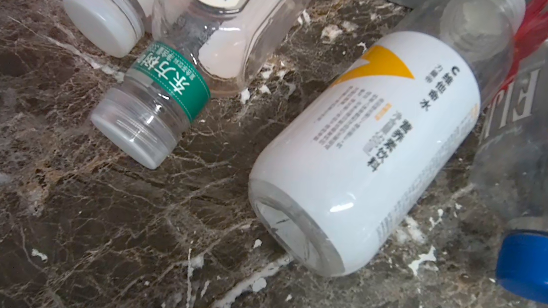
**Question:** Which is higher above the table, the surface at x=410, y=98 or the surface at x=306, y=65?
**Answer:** the surface at x=410, y=98

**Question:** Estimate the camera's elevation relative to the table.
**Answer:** 18.8 cm

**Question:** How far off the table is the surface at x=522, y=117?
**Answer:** 4.6 cm

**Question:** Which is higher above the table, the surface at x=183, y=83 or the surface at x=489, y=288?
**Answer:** the surface at x=183, y=83

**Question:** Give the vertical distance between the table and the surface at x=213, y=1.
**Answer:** 5.9 cm

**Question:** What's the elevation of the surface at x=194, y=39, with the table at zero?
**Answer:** 5.3 cm

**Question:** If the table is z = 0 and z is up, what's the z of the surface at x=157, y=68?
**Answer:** 4.9 cm

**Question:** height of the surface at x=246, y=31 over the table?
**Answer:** 5.0 cm

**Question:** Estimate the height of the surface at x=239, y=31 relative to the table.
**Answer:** 5.2 cm

